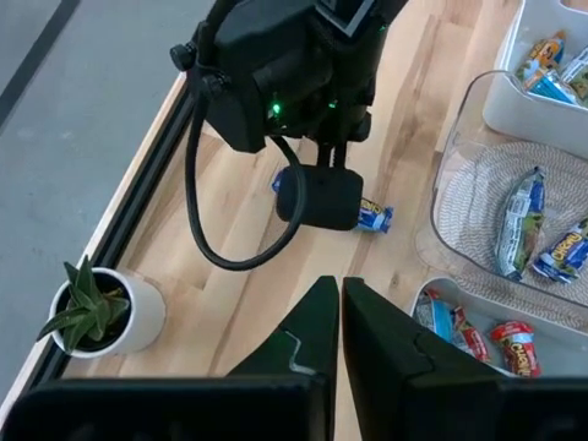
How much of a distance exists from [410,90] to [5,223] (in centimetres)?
143.8

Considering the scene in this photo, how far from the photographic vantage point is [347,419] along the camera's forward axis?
1.208 feet

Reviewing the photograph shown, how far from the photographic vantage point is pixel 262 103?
21.1cm

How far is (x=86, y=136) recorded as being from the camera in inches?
55.97

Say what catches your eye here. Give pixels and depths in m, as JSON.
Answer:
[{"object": "green plant", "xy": [108, 305], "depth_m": 0.340}]

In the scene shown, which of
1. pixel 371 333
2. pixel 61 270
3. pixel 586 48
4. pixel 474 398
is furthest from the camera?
pixel 61 270

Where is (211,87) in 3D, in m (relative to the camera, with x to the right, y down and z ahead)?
(-0.043, -0.069, 0.209)

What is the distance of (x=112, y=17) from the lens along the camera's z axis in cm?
156.5

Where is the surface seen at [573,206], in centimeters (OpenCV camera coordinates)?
(28.8, -1.4, 39.9)

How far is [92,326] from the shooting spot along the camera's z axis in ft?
1.075

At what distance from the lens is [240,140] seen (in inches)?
9.21

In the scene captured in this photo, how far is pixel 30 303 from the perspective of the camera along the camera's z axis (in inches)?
49.70

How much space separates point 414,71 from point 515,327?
30.0 cm

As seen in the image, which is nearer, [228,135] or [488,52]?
[228,135]

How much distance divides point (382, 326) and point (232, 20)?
0.164 m

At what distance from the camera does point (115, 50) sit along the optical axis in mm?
1518

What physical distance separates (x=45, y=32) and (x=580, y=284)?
190.9 cm

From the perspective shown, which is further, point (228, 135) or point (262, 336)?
point (262, 336)
